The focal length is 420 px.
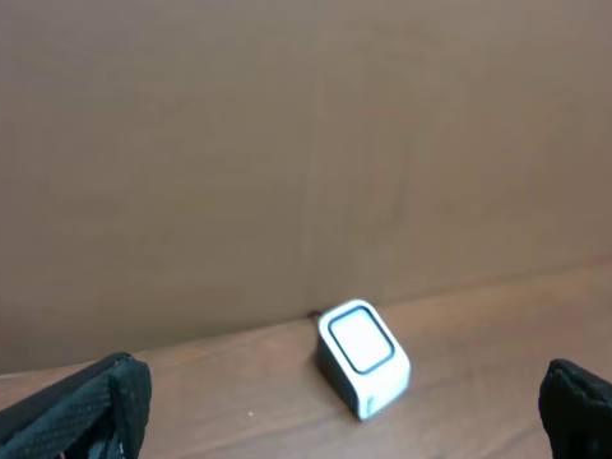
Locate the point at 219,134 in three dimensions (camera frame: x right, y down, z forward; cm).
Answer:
(-9.2, -10.3, 45.8)

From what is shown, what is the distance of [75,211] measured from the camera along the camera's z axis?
18.66 inches

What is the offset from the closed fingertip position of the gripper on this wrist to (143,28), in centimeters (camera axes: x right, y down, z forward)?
(-15.2, -21.4, 28.7)

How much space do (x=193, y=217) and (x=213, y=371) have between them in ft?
0.723

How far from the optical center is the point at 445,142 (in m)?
0.541

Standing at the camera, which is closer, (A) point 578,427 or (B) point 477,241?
(A) point 578,427

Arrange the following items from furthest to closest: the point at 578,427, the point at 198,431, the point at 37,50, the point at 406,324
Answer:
the point at 406,324
the point at 198,431
the point at 37,50
the point at 578,427

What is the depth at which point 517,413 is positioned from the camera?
54.5 centimetres

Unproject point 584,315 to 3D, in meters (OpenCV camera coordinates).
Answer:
(0.503, 0.155, 0.705)

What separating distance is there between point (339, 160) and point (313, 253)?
5.86 inches

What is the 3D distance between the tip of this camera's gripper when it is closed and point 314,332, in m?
0.564

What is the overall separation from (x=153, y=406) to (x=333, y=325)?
247mm

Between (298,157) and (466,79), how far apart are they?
8.87 inches

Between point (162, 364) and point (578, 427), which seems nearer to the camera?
point (578, 427)

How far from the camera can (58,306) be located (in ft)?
1.788

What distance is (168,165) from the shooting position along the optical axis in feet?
1.529

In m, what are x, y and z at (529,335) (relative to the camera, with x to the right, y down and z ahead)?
(0.373, 0.177, 0.659)

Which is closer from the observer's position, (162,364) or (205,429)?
(205,429)

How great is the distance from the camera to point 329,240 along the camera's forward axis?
0.590 meters

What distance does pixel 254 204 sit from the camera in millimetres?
522

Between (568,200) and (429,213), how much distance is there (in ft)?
0.928

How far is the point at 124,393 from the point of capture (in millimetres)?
93

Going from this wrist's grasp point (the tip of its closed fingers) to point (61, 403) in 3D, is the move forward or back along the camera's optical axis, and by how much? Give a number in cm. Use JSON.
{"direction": "back", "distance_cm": 2.1}

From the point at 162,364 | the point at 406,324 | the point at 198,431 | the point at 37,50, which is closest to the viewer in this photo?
the point at 37,50

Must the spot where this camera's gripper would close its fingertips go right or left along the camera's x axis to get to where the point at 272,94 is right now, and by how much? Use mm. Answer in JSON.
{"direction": "left", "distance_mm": 42}

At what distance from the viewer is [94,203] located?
1.554 feet

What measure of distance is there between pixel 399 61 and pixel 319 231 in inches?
9.45
